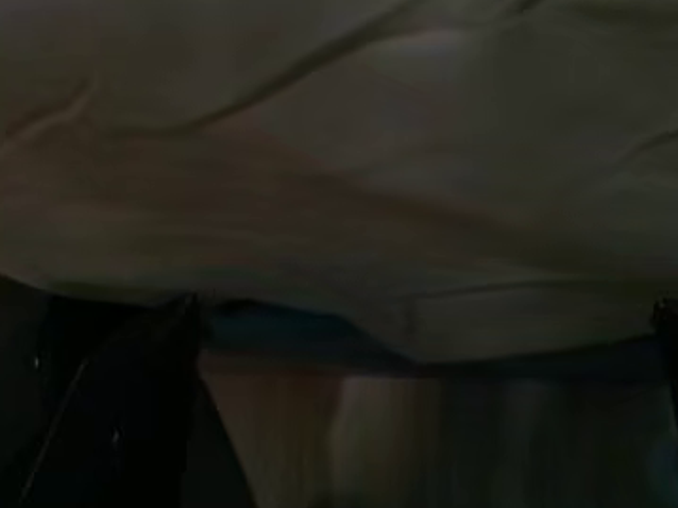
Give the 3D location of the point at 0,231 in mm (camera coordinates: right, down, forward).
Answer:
(-60, -4, 139)

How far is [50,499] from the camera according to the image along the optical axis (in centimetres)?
7.2

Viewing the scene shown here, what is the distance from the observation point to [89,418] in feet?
0.267

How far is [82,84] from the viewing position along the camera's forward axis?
120 mm

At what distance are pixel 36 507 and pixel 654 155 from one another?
109 mm

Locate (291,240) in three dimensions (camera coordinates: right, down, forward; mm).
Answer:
(-8, -2, 136)

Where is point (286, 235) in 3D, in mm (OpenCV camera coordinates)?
(-9, -3, 135)

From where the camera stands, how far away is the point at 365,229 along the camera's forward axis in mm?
127

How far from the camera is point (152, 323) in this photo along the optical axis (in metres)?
0.099

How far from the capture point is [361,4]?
97 mm

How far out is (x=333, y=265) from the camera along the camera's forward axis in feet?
0.469

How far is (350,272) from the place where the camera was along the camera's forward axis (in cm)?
14.5

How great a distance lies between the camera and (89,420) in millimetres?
81
